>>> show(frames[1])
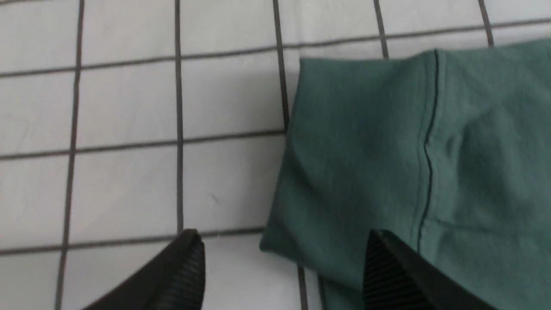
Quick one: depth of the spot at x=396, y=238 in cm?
~10.7 centimeters

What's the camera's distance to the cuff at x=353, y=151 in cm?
~16.8 centimeters

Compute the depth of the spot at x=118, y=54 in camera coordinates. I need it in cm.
~19.2 centimeters

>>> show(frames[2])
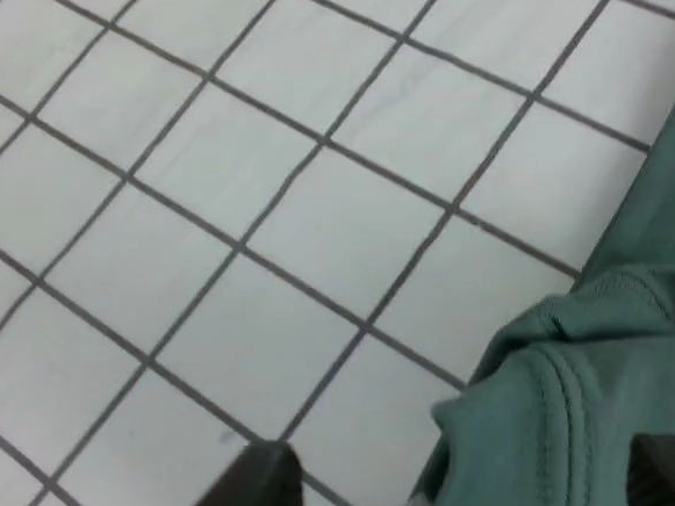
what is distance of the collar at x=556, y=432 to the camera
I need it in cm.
~25.2 centimeters

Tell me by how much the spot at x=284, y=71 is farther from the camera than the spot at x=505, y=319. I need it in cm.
~7.7 centimeters

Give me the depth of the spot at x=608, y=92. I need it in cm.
~30.0 centimeters

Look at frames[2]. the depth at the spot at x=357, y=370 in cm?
~29.3 centimeters

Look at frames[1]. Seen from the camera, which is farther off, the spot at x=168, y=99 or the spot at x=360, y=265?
the spot at x=168, y=99

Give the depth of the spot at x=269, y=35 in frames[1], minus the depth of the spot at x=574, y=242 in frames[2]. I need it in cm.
-9.2 centimeters

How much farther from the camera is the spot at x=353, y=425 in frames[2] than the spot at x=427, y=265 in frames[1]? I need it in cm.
19.5 centimeters

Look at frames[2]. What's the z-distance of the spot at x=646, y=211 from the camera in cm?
~27.1 centimeters

